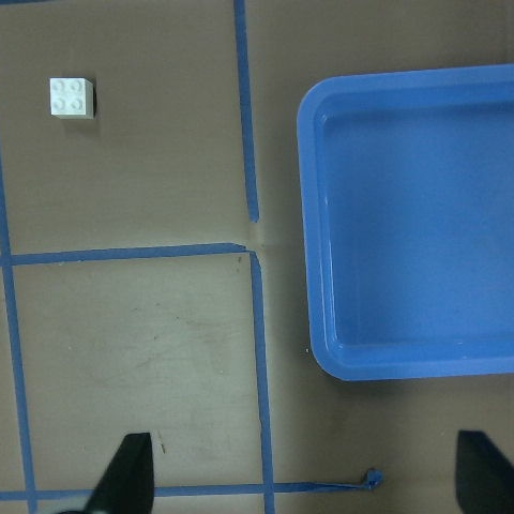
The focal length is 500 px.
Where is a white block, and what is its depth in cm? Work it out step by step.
Location: (71, 93)
Edges: (72, 78), (72, 118)
Apparent span = 118 - 78 = 40 px
True span ≈ 3.4 cm
Depth = focal length · true span / apparent span = 500 · 3.4 / 40 = 42.5 cm
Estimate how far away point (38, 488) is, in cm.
49.5
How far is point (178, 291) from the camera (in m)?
0.471
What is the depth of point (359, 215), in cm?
45.6
